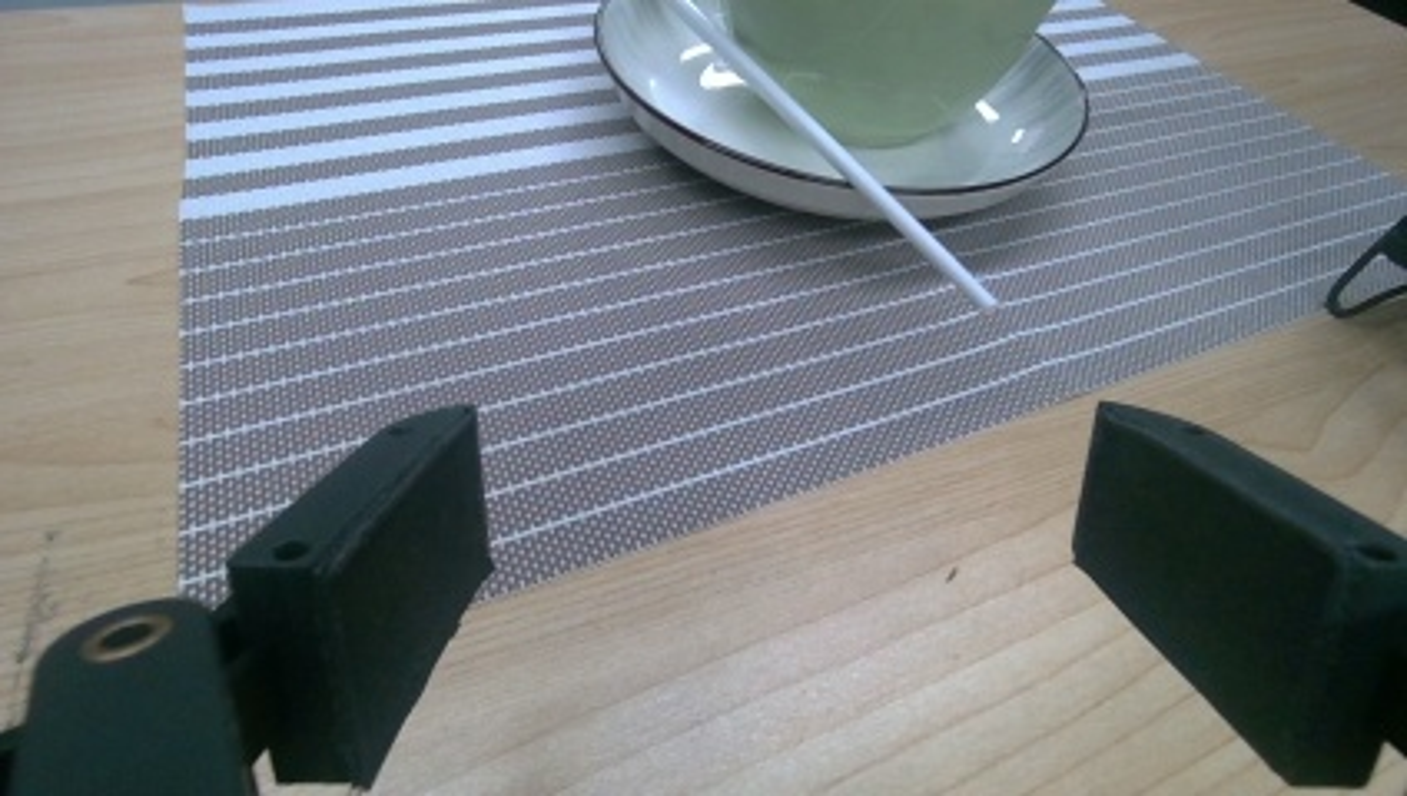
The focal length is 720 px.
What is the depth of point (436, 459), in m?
0.079
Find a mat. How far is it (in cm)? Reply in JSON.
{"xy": [499, 300], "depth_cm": 20.9}
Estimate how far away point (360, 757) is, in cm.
6.4
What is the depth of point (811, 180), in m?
0.207
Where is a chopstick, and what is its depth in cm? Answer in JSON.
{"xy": [907, 220], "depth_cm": 18.9}
